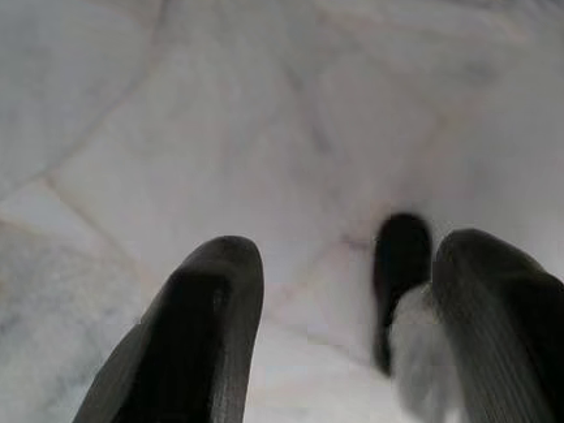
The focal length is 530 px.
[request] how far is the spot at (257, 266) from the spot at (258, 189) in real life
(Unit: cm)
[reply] Roughly 55.9 cm in a straight line.
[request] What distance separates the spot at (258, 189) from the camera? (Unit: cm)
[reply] The depth is 66.0 cm.
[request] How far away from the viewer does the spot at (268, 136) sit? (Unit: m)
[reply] Approximately 0.661 m.
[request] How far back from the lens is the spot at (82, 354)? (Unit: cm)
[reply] It's roughly 67.9 cm from the lens.
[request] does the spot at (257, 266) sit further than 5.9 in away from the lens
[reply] No
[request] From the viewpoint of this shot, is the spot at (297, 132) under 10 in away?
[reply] No
